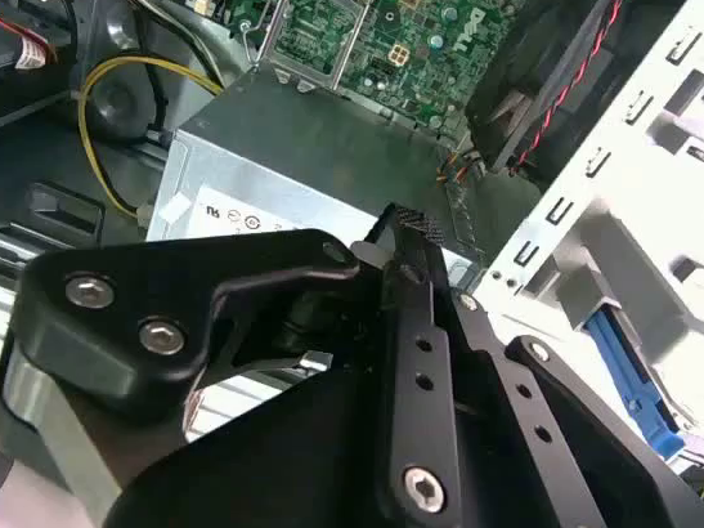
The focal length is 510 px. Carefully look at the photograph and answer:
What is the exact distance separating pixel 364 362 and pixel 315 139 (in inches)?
7.06

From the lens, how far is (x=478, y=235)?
0.247 meters

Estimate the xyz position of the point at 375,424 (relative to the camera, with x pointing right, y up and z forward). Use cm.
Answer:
(0.3, -2.3, 7.3)

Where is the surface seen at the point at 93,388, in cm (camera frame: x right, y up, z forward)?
(-3.4, -1.6, 6.8)

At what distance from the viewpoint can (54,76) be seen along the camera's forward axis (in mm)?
301

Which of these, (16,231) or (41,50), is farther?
(41,50)

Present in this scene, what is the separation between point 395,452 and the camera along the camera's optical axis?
66 mm

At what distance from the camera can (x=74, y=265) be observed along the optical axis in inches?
3.07

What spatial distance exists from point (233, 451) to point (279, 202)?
161 millimetres

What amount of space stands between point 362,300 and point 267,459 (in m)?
0.051

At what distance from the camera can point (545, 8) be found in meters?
0.232

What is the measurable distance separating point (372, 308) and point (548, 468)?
0.166ft

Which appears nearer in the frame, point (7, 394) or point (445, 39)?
point (7, 394)

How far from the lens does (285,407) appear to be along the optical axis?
3.05 inches

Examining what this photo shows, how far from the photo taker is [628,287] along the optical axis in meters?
0.314

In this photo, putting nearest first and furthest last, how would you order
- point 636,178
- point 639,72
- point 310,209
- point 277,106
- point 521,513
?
point 521,513
point 639,72
point 310,209
point 277,106
point 636,178

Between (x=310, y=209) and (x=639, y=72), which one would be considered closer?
(x=639, y=72)

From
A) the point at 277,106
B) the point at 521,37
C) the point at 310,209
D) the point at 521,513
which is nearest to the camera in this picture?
the point at 521,513

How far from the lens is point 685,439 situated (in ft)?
0.911

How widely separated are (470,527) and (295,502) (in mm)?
24

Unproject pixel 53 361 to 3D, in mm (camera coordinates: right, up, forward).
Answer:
(-40, -13, 69)

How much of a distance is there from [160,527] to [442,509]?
3.2cm

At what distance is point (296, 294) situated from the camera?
104 mm
